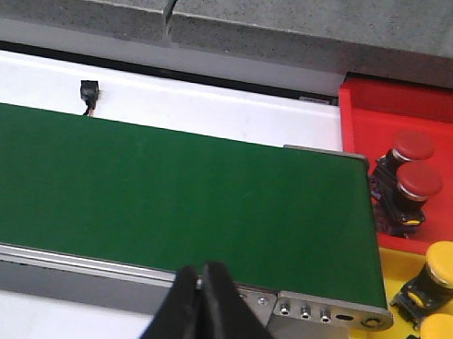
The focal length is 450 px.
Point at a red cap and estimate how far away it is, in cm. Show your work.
Location: (413, 145)
Opposite edges: (394, 145), (433, 145)
Size in pixels = 433 - 394 = 39 px
Real size ≈ 3.5 cm
Depth = focal length · real size / size in pixels = 450 · 3.5 / 39 = 40.4 cm
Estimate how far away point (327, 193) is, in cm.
38.5
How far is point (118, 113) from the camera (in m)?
0.540
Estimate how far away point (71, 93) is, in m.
0.559
